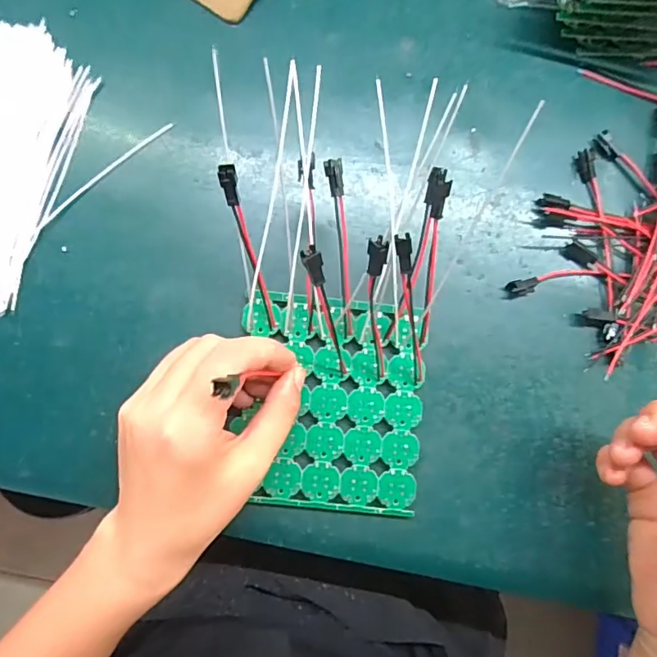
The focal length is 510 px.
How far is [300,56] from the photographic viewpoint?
32.4 centimetres

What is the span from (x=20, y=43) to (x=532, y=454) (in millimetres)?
394

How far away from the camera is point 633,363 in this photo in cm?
31.3

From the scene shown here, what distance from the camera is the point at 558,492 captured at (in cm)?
30.4

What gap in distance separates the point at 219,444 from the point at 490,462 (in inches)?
6.52

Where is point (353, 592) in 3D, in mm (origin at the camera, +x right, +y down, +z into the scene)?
(18, 195, 378)

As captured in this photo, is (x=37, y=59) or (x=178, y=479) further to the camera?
(x=37, y=59)

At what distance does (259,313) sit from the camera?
29.9cm

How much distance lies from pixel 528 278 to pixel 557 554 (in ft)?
0.545

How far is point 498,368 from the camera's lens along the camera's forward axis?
310 mm

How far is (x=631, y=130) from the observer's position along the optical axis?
1.080 ft

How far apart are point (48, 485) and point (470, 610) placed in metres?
0.355

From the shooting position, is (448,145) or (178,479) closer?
(178,479)

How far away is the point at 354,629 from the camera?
0.370 meters

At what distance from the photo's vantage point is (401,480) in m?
0.293

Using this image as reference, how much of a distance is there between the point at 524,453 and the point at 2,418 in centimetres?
30.5

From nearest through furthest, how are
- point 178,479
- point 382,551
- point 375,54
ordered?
point 178,479 < point 382,551 < point 375,54

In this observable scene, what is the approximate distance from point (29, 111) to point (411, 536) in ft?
1.106

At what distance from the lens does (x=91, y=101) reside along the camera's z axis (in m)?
0.310

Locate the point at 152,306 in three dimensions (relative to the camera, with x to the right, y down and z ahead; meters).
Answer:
(-0.105, -0.013, 0.305)

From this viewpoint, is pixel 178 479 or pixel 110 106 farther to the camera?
pixel 110 106

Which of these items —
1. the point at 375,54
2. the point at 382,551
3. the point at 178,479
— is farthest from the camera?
the point at 375,54

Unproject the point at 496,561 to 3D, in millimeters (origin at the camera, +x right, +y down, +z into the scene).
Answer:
(99, 137, 300)
